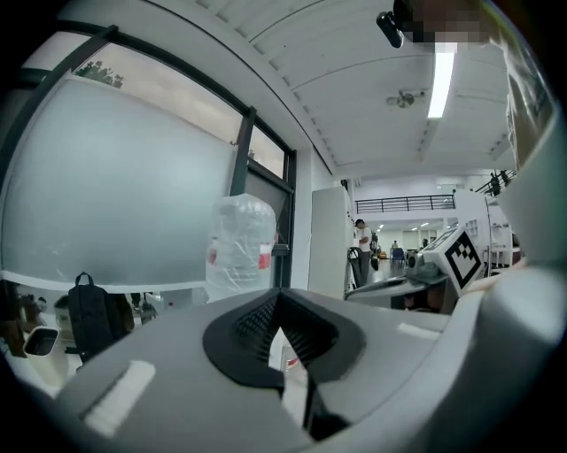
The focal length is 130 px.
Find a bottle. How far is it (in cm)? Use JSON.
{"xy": [243, 222], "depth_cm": 44.0}
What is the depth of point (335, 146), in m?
2.223
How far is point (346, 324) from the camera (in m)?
0.049
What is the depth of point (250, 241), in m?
0.441
